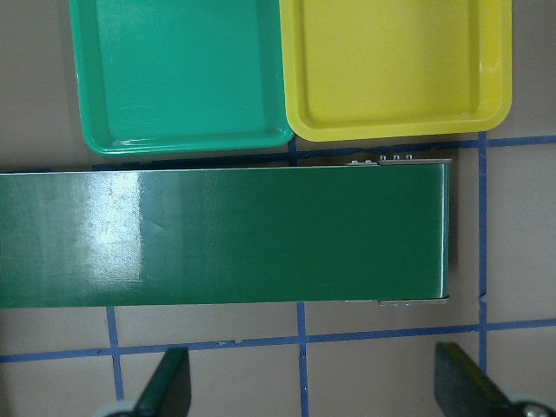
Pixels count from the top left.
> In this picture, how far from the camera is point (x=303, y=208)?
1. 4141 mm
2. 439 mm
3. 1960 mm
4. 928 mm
2
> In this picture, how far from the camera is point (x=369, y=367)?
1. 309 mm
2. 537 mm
2
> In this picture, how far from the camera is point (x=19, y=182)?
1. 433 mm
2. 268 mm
1
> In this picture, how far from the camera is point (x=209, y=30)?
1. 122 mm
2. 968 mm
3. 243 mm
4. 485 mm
4
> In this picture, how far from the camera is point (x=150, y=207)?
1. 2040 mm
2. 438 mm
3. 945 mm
2
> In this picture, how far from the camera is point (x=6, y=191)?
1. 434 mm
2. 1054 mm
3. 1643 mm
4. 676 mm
1
